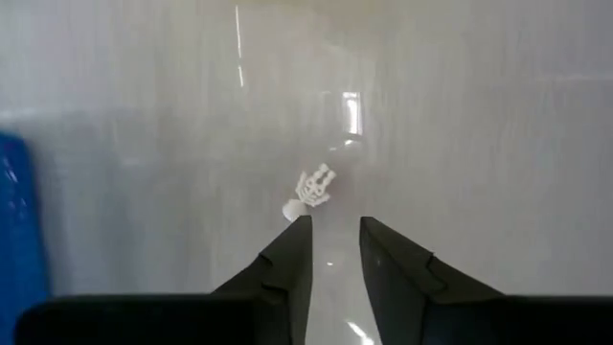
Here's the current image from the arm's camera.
What's the camera depth reading for the white skeleton-like trinket at pixel (311, 188)?

The depth of the white skeleton-like trinket at pixel (311, 188) is 17.3 centimetres.

How much distance separates the camera from the surface at (261, 113)?

Along the camera's viewing axis, the surface at (261, 113) is 16.9 centimetres out.

Tell me the distance from the viewpoint to the surface at (29, 293).

The range from the camera to the surface at (29, 293) is 15.3 centimetres.

At what distance from the camera does the surface at (543, 34) appear?

The surface at (543, 34) is at a depth of 17.1 centimetres.

I'd like the distance from the camera to the surface at (415, 214).

The surface at (415, 214) is at a depth of 17.6 centimetres.

Tell me the distance from the camera to the surface at (226, 213).

The distance from the camera to the surface at (226, 213) comes out to 17.3 centimetres.

